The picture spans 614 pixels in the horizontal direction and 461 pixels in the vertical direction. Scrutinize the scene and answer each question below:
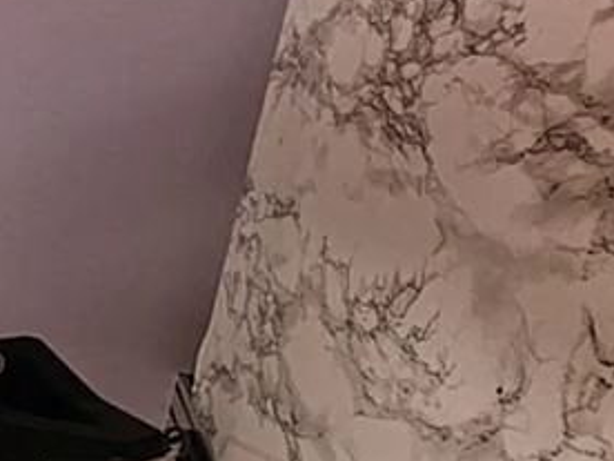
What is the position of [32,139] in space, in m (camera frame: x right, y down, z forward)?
(-0.276, -0.095, 0.739)

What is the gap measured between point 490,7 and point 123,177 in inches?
19.50

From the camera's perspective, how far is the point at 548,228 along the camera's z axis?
0.297m

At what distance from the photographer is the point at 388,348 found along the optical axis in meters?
0.401

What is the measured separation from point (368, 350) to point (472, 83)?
0.155m

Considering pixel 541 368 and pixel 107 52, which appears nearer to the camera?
pixel 541 368

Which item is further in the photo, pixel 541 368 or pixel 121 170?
pixel 121 170

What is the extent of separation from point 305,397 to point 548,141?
25.6cm

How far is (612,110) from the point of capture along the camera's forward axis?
27.2 centimetres

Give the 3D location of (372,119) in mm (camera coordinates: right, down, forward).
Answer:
(42, -70, 481)

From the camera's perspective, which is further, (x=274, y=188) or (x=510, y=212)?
(x=274, y=188)

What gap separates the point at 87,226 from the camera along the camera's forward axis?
2.526ft

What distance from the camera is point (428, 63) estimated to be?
0.423m

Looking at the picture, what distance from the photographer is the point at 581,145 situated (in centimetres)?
28.6

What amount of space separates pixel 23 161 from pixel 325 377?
0.434m

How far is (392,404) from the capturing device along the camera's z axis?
0.382 meters

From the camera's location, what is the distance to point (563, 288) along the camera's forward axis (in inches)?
10.99

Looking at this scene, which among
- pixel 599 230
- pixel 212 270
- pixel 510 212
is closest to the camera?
pixel 599 230

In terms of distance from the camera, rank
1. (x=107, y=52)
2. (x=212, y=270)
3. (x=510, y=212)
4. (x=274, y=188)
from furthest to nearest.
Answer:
1. (x=212, y=270)
2. (x=107, y=52)
3. (x=274, y=188)
4. (x=510, y=212)

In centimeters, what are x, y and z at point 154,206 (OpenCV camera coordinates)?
(-15.8, -2.6, 78.6)

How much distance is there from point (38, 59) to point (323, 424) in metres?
0.488

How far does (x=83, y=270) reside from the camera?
77.6 cm

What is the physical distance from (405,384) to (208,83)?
0.492 meters
